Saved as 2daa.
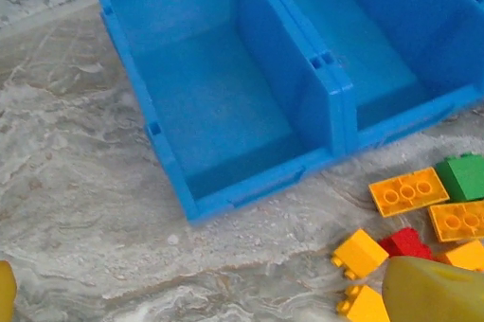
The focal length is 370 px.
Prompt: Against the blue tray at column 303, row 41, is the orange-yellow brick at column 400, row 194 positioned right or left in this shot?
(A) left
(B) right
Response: B

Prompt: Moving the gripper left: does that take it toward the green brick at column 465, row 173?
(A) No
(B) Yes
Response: A

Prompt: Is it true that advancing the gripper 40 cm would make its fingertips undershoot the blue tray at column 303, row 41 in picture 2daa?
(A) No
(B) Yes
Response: A

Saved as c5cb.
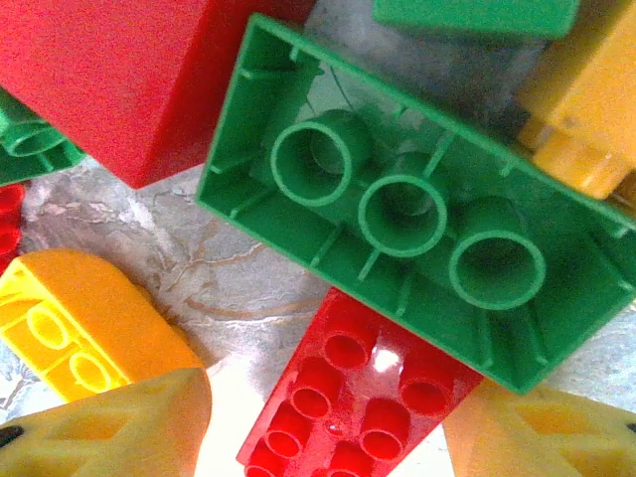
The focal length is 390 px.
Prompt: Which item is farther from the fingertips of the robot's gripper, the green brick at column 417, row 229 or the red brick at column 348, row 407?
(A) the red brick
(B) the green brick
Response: B

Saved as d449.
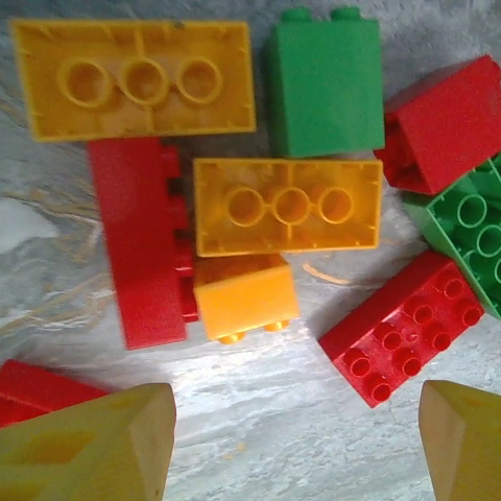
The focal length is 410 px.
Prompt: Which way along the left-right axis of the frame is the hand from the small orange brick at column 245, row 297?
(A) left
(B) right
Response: B

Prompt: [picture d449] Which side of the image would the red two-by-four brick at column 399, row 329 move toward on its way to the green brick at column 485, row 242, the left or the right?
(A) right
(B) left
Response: A

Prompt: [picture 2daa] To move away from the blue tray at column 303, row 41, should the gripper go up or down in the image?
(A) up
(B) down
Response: B

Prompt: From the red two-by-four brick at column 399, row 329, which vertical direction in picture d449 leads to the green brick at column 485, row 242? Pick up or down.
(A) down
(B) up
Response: B

